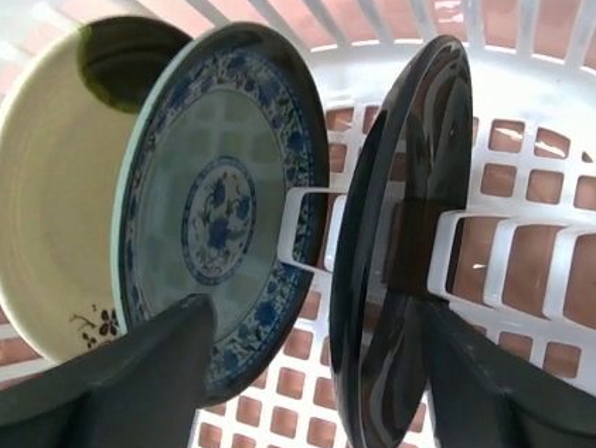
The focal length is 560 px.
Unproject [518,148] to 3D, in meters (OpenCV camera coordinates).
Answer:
(0.108, -0.037, 0.265)

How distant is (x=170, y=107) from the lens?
0.185 m

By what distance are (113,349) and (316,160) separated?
0.619 feet

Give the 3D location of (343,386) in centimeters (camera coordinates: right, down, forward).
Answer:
(1.2, 4.4, 15.0)

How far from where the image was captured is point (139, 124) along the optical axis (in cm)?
16.3

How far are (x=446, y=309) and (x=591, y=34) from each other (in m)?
0.141

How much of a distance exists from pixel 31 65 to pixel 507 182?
20.6cm

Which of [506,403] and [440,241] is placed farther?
[440,241]

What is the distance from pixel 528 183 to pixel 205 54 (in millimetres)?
163

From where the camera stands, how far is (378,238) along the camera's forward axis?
0.149 meters

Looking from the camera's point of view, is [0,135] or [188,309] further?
[0,135]

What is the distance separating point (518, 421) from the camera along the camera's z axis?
70 millimetres

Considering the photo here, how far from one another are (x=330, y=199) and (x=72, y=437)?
21.2 centimetres

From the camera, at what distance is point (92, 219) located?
0.226 metres

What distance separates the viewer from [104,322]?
0.238 metres

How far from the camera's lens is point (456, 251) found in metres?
0.234

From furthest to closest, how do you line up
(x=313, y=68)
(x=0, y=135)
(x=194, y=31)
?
(x=313, y=68)
(x=194, y=31)
(x=0, y=135)

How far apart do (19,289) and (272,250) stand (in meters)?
0.112

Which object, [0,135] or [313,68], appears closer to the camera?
[0,135]

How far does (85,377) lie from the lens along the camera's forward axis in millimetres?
91

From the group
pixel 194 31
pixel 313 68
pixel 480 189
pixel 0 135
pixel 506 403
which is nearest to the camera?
pixel 506 403

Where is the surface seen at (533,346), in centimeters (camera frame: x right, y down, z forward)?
(11.3, 5.9, 25.7)

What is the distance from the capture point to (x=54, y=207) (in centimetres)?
20.9
